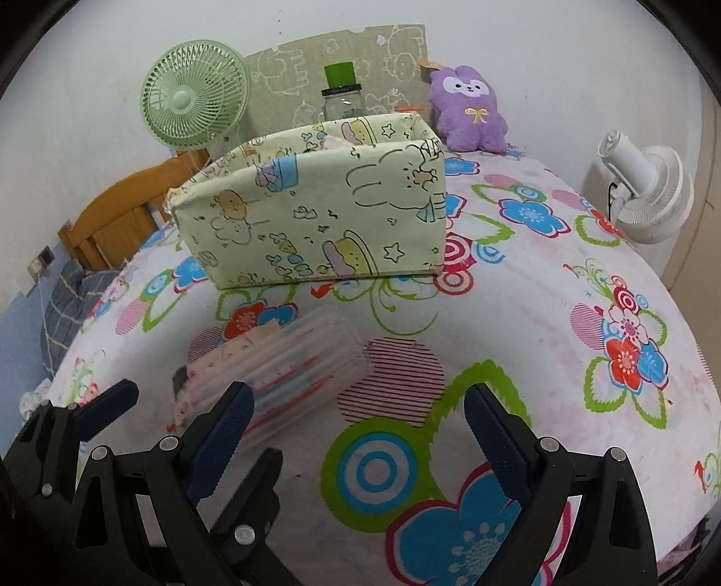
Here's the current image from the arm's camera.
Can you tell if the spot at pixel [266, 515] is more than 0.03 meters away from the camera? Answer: yep
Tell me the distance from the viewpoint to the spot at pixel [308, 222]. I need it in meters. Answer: 0.171 meters, roughly.
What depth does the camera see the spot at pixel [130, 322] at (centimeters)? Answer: The depth is 22.9 centimeters.
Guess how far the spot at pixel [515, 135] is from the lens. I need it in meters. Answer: 0.487 meters.
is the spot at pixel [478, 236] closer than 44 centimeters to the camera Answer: yep
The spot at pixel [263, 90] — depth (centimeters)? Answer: Somewhere near 45.9 centimeters.
